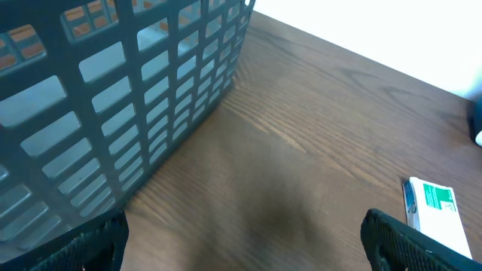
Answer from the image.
To line the gripper up with the basket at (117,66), it needs to move 0.067 metres to the left.
Moving straight along its axis, the tool tip reaches the level of the basket after 0.064 metres.
To bring the jaws onto the basket vertically in the wrist view, the gripper should travel 0.048 metres up.
